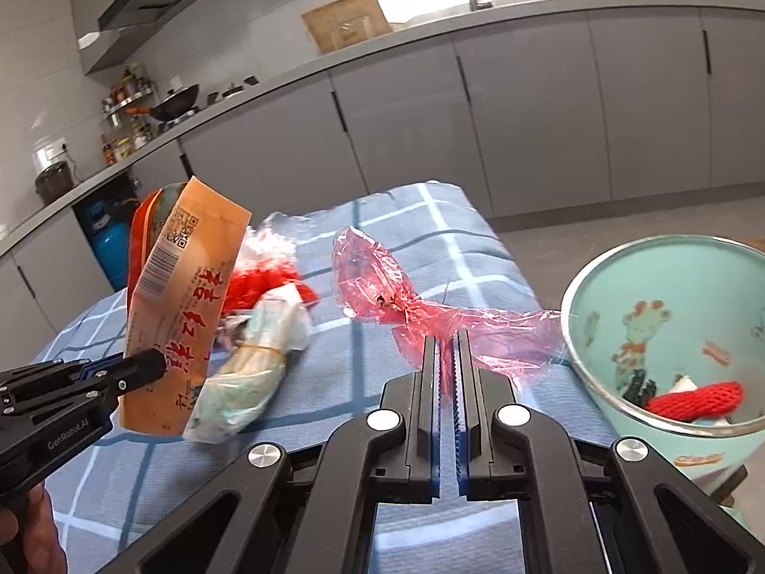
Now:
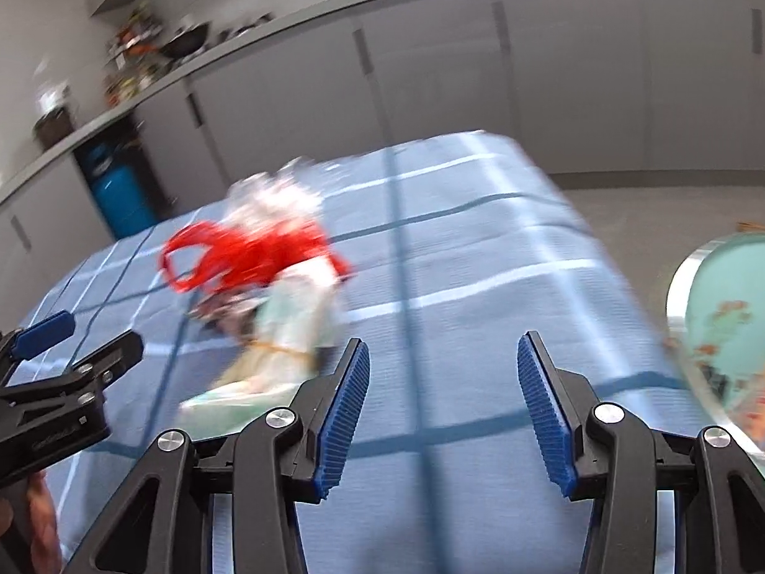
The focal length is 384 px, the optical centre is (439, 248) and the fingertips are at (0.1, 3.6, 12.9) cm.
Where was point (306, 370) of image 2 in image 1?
[280, 361]
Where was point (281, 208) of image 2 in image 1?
[265, 251]
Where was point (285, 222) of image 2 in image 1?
[267, 261]
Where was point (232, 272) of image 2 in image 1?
[227, 299]
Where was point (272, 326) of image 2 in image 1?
[255, 333]
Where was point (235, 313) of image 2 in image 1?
[228, 326]
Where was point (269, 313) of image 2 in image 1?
[254, 324]
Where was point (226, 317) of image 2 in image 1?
[223, 332]
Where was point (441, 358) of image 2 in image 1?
[382, 352]
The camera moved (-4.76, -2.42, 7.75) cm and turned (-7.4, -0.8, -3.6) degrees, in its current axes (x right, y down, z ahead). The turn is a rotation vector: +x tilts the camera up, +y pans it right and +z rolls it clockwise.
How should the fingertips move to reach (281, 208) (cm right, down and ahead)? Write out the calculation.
Same point in image 1: (265, 251)
Lens distortion: too large to triangulate
Estimated depth ≈ 31.9 cm
Right of the camera ≈ -14.0 cm
Down from the camera ≈ -3.5 cm
Offset = (right, down, depth) − fingertips = (-14.0, -3.5, 31.9) − (0.1, 3.6, 12.9) = (-14.1, -7.1, 19.0) cm
Is that point where the fingertips would close? no
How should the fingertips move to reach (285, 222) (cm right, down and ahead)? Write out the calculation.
Same point in image 1: (267, 261)
Lens distortion: too large to triangulate
Estimated depth ≈ 32.0 cm
Right of the camera ≈ -13.6 cm
Down from the camera ≈ -2.3 cm
Offset = (right, down, depth) − fingertips = (-13.6, -2.3, 32.0) − (0.1, 3.6, 12.9) = (-13.7, -5.9, 19.1) cm
Is that point where the fingertips would close? no
